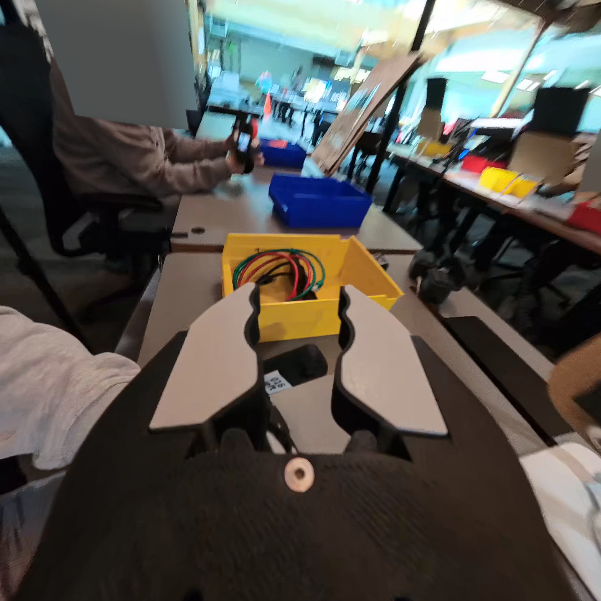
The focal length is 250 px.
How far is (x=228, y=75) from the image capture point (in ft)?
15.481

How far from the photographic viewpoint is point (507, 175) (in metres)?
1.751

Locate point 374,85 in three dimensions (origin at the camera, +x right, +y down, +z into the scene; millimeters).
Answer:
(279, -804, 945)

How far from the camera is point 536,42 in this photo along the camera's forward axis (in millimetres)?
4673

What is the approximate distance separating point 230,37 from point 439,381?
21.949ft

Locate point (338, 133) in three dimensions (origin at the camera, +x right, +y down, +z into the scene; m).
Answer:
(0.155, -0.689, 1.038)

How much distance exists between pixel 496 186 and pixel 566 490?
2.078 meters

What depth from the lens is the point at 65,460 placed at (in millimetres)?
240

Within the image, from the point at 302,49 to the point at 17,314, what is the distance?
655.8cm

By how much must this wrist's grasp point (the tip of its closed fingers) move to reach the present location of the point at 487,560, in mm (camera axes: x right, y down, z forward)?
(30, 49, -105)

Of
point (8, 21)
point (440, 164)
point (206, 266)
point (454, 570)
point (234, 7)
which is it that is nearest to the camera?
point (454, 570)

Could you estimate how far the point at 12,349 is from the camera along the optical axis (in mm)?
262

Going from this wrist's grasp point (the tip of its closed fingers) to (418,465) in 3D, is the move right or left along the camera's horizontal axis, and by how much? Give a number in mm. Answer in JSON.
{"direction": "right", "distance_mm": 26}

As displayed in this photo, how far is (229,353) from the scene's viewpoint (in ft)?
0.275

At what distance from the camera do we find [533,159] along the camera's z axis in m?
1.486

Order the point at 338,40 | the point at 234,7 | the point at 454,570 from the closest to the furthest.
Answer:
the point at 454,570 < the point at 234,7 < the point at 338,40

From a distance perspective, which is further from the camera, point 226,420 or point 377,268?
point 377,268

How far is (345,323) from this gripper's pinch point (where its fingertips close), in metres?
0.051

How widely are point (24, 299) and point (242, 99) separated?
13.053 feet

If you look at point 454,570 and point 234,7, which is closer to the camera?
point 454,570

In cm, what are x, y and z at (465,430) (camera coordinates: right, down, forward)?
(4.1, 3.2, 6.3)

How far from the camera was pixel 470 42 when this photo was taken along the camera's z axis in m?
4.969

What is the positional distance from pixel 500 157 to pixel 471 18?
15.959 feet

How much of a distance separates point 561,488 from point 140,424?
0.507 m

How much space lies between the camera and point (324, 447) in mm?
324

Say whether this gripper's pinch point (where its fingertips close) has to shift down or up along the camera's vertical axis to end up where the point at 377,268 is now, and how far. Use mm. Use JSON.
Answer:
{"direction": "up", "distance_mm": 55}

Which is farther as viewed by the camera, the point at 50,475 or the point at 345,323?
the point at 50,475
